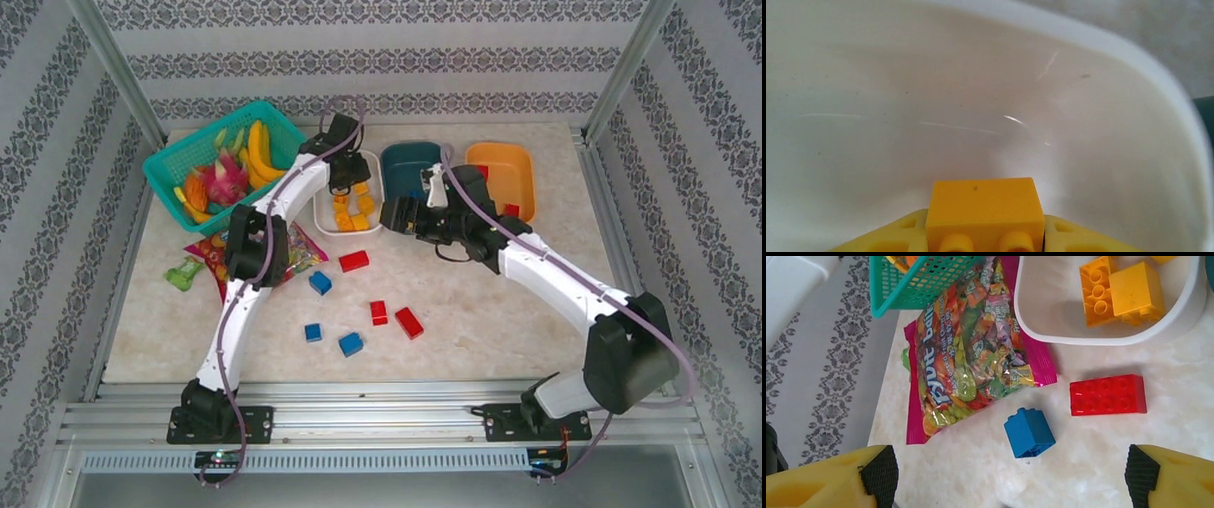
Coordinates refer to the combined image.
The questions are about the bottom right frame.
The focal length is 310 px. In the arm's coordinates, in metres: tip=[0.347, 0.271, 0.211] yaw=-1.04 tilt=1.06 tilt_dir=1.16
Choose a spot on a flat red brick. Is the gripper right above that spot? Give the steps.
Flat red brick: at (1107, 394)
Going straight down, the gripper lands at: (1212, 452)
Gap right in the picture ≈ -0.066 m
Gap up in the picture ≈ 0.047 m
Picture right, in the arm's axes = (cos(yaw), sin(yaw)) = (cos(-1.04), sin(-1.04)) = (0.506, -0.862)
Picture up, in the arm's axes = (-sin(yaw), cos(yaw)) = (0.862, 0.506)
Move = gap right × picture right + gap up × picture up = -0.066 × (0.506, -0.862) + 0.047 × (0.862, 0.506) = (0.007, 0.081) m
Goal = tip + move = (0.347, 0.271) + (0.007, 0.081) = (0.354, 0.352) m
Distance to move = √(0.007² + 0.081²) = 0.081 m
Lined up (within 0.02 m)? 0.081 ≥ 0.02, so no
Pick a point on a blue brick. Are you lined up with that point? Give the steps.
Blue brick: at (1030, 432)
Going straight down, the gripper lands at: (1212, 452)
Gap right in the picture ≈ -0.146 m
Gap up in the picture ≈ 0.018 m
Picture right, in the arm's axes = (cos(yaw), sin(yaw)) = (cos(-1.04), sin(-1.04)) = (0.506, -0.862)
Picture up, in the arm's axes = (-sin(yaw), cos(yaw)) = (0.862, 0.506)
Move = gap right × picture right + gap up × picture up = -0.146 × (0.506, -0.862) + 0.018 × (0.862, 0.506) = (-0.058, 0.135) m
Goal = tip + move = (0.347, 0.271) + (-0.058, 0.135) = (0.289, 0.406) m
Distance to move = √((-0.058)² + 0.135²) = 0.147 m
Lined up (within 0.02 m)? 0.147 ≥ 0.02, so no
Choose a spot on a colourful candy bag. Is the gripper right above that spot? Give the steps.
Colourful candy bag: at (967, 355)
Going straight down, the gripper lands at: (1212, 452)
Gap right in the picture ≈ -0.227 m
Gap up in the picture ≈ 0.111 m
Picture right, in the arm's axes = (cos(yaw), sin(yaw)) = (cos(-1.04), sin(-1.04)) = (0.506, -0.862)
Picture up, in the arm's axes = (-sin(yaw), cos(yaw)) = (0.862, 0.506)
Move = gap right × picture right + gap up × picture up = -0.227 × (0.506, -0.862) + 0.111 × (0.862, 0.506) = (-0.019, 0.252) m
Goal = tip + move = (0.347, 0.271) + (-0.019, 0.252) = (0.328, 0.523) m
Distance to move = √((-0.019)² + 0.252²) = 0.253 m
Lined up (within 0.02 m)? 0.253 ≥ 0.02, so no
